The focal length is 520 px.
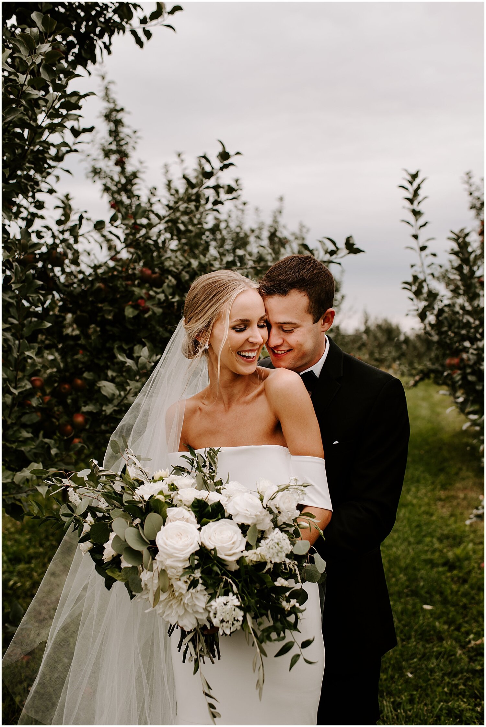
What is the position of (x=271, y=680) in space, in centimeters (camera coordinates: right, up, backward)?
(10, -118, -195)

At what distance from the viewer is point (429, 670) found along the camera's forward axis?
3842 millimetres

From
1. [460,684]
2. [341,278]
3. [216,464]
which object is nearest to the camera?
[216,464]

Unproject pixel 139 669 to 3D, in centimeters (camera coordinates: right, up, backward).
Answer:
(-45, -132, -226)

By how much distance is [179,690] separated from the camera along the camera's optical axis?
2.02 metres

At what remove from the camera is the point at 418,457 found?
331 inches

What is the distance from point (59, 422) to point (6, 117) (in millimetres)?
1597

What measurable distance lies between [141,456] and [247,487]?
565 mm

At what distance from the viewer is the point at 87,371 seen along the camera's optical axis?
3.03m

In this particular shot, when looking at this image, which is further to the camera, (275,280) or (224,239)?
(224,239)

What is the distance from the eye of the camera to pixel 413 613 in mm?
4594

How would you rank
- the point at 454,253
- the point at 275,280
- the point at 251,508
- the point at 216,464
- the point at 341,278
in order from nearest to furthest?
the point at 251,508, the point at 216,464, the point at 275,280, the point at 454,253, the point at 341,278

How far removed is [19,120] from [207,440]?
1.71 m

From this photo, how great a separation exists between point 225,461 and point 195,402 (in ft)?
1.28

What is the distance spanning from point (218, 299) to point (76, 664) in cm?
172

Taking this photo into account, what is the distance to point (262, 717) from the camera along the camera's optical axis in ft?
6.41

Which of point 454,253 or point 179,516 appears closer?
point 179,516

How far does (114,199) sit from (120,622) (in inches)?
121

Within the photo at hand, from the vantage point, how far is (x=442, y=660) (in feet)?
12.8

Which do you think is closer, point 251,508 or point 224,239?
point 251,508

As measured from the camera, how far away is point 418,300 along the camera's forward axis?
4.33 m

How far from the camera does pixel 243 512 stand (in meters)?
1.62

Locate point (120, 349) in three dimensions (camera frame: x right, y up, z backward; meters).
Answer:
(-0.73, 0.08, -3.13)
